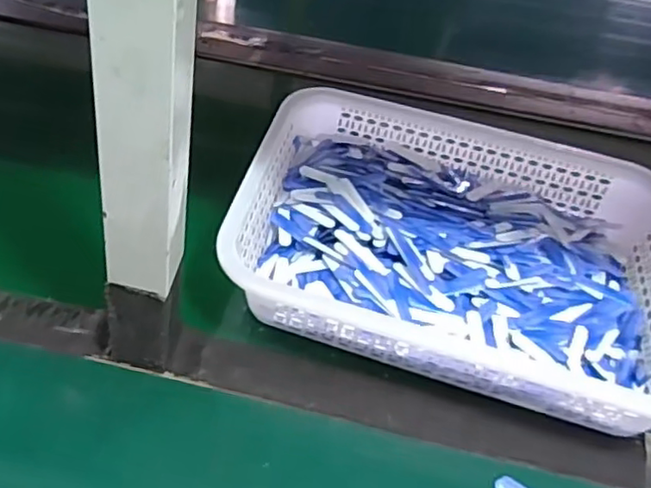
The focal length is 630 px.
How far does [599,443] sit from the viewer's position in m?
0.50

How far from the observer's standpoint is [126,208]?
0.34 m

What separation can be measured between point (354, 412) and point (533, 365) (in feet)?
0.45

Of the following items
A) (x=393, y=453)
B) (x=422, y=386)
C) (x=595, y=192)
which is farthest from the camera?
(x=595, y=192)

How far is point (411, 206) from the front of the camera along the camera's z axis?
0.56 metres

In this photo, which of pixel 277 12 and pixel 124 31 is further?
pixel 277 12

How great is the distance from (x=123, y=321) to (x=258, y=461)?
13.0cm

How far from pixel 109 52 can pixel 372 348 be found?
11.88 inches

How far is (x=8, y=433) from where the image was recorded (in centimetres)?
41.4

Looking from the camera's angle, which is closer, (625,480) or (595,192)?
(625,480)

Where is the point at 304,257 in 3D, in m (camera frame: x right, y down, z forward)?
(-0.019, 0.011, 0.535)

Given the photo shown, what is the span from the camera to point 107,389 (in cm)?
44.9

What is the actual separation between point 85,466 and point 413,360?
9.45 inches

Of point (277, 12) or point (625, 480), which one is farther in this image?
point (277, 12)

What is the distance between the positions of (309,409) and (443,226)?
0.20 m

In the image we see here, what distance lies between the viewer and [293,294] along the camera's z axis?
484 mm

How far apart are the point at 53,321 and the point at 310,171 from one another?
26.0 centimetres

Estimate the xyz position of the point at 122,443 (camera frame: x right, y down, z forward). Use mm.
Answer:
(-138, 135, 425)

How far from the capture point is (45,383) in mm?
442

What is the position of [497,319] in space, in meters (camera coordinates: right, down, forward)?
(0.129, 0.057, 0.517)

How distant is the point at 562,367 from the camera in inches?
19.81

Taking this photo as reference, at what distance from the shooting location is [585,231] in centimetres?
60.6

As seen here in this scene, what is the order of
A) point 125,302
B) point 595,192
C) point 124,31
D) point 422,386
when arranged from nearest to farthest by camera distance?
1. point 124,31
2. point 125,302
3. point 422,386
4. point 595,192
